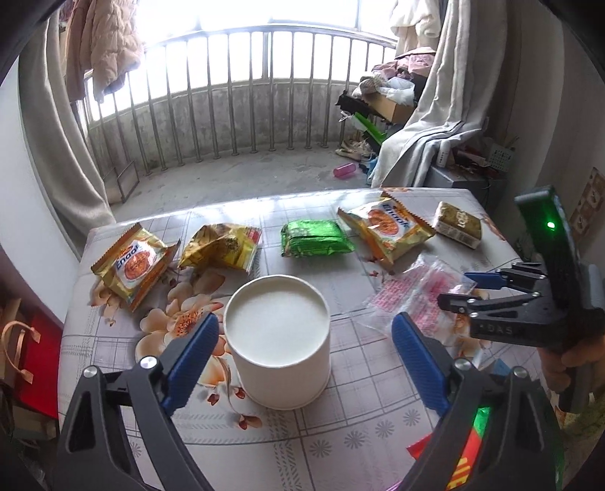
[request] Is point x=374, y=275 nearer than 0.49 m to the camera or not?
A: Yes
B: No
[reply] A
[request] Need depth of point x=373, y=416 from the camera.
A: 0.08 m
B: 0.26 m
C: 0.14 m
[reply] C
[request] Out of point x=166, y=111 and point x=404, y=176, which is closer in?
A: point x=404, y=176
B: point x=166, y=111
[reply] A
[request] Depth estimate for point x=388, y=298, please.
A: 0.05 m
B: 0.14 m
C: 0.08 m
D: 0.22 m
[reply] D
